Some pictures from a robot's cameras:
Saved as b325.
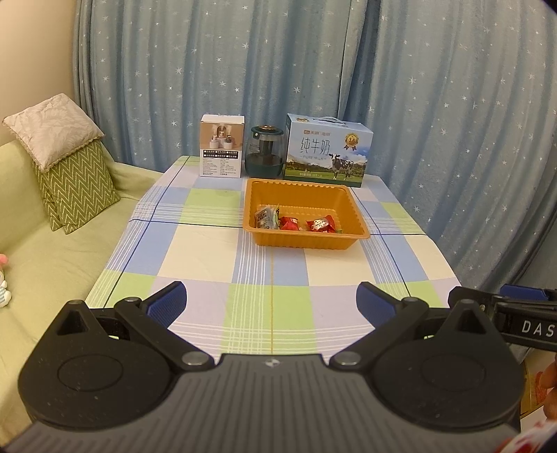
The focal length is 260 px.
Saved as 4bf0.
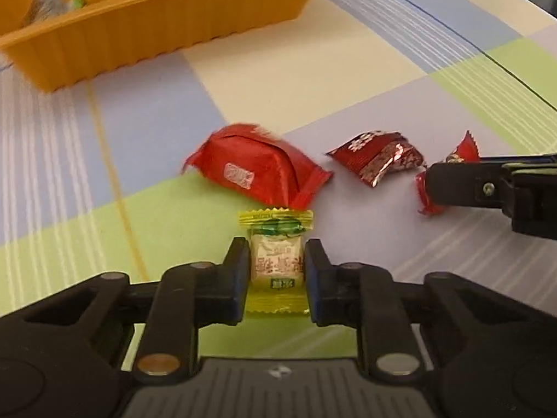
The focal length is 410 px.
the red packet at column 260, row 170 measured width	31 mm
